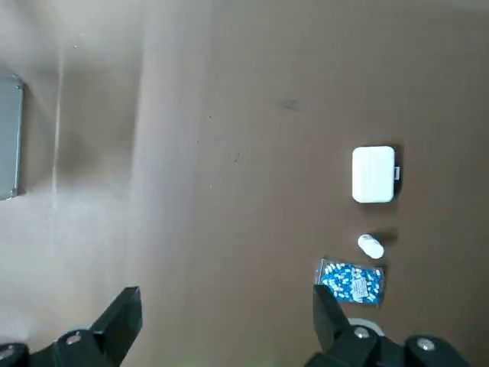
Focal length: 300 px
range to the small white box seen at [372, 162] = 56.2 cm
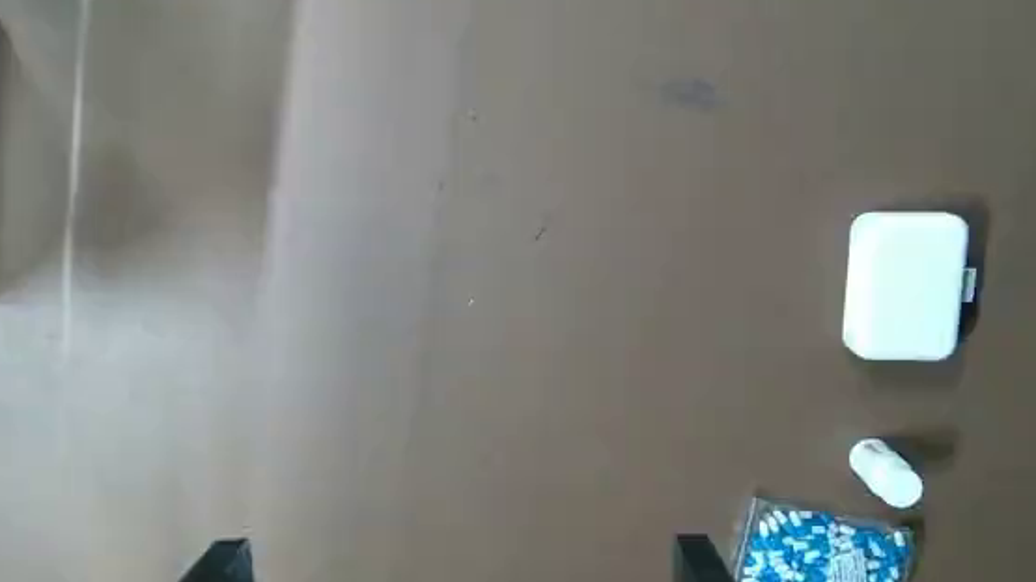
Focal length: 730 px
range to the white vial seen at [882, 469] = 53.7 cm
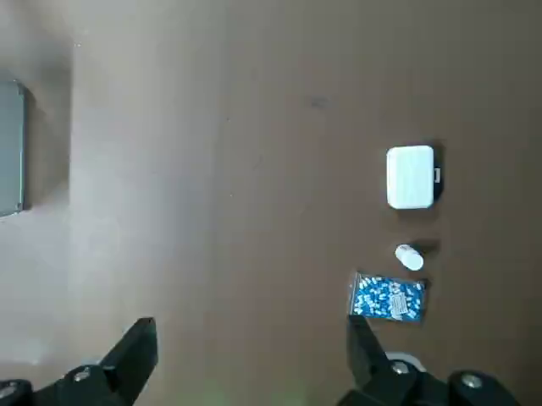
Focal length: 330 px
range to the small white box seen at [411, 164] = 55.9 cm
